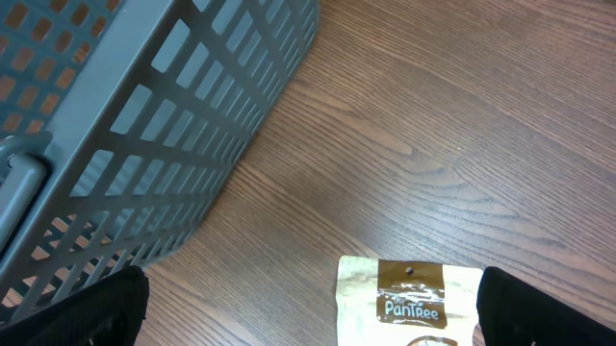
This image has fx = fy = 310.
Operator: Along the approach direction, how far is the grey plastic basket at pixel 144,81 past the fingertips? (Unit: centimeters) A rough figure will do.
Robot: about 8 centimeters
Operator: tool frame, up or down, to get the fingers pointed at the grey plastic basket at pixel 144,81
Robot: up
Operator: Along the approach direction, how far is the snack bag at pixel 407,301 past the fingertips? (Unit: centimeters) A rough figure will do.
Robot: about 17 centimeters
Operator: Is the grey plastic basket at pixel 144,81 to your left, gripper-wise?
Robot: yep
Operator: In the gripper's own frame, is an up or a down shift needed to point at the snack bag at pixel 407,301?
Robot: down
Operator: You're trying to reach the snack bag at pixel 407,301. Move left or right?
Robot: right
